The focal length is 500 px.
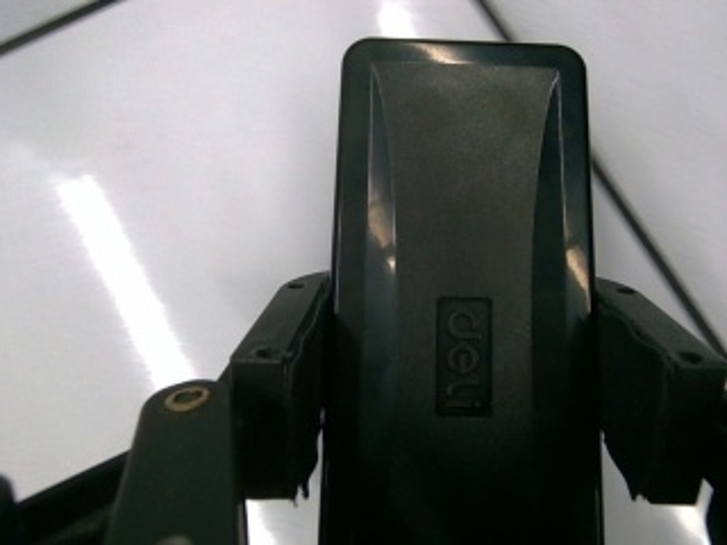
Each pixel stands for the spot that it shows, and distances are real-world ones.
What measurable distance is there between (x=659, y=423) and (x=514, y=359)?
21mm

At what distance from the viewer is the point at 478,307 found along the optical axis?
7.6 centimetres

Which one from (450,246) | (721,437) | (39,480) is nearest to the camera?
(721,437)

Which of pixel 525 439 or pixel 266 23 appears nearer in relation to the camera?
pixel 525 439

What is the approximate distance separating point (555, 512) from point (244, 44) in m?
0.127

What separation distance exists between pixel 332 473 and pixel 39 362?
8.4 centimetres

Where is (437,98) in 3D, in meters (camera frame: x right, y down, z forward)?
(0.013, -0.030, 0.085)

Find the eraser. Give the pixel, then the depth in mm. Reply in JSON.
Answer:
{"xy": [462, 205], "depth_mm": 80}

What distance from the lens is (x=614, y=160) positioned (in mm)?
126

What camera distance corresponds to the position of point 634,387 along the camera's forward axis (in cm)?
6.5

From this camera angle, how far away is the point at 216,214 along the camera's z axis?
0.124 m

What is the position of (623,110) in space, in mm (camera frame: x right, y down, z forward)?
(71, -44, 128)

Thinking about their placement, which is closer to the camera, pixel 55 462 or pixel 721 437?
pixel 721 437

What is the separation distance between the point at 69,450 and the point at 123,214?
5.6 cm

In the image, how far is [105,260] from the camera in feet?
0.404

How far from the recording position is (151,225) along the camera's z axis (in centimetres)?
12.4

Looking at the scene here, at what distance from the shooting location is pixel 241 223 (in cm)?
12.3

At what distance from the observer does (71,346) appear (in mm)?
120
